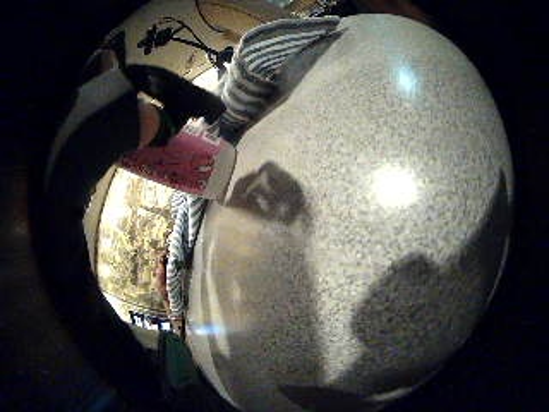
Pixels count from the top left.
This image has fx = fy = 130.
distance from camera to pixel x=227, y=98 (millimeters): 77
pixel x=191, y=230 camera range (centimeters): 14.5
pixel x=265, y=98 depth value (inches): 3.1
